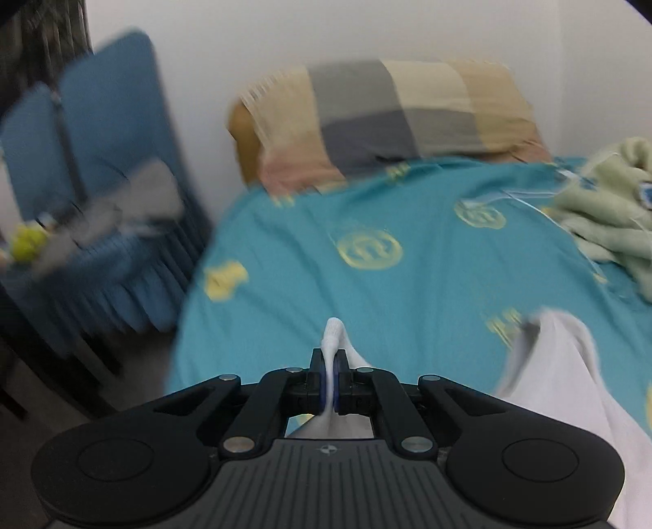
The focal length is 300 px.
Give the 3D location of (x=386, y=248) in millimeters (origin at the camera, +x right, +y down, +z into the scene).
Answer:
(65, -40, 340)

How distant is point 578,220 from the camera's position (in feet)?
1.120

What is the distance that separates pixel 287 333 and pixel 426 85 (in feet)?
1.844

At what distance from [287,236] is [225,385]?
31.2 centimetres

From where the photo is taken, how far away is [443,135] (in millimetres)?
501

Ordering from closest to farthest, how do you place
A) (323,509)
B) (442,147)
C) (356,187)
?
(323,509), (356,187), (442,147)

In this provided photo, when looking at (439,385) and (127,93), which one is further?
(127,93)

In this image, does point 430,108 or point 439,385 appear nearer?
point 439,385

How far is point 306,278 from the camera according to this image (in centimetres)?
32.1

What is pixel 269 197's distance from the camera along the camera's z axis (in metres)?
0.492

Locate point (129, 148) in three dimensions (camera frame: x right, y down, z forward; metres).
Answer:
(-0.577, -0.391, 0.677)

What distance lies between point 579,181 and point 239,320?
1.784 ft

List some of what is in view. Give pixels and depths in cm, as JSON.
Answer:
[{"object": "blue chair", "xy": [102, 163], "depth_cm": 66.9}, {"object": "checked pillow", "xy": [399, 118], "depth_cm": 50.0}]

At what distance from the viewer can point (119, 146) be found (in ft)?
2.175

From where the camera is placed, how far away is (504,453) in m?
0.053

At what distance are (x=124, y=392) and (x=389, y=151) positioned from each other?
3.061ft

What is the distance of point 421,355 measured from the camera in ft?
0.759

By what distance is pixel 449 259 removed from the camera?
0.310 metres
